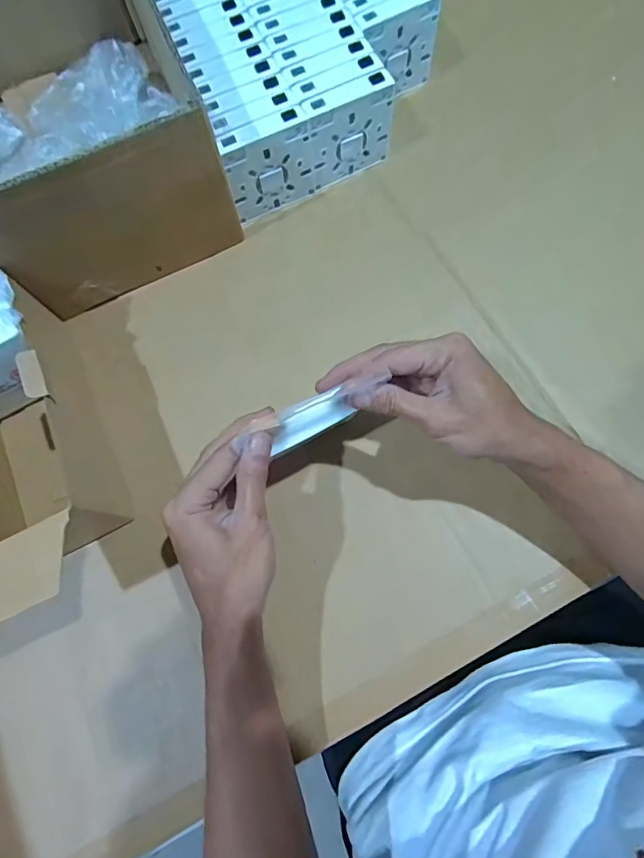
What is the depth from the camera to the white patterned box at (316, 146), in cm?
45.3
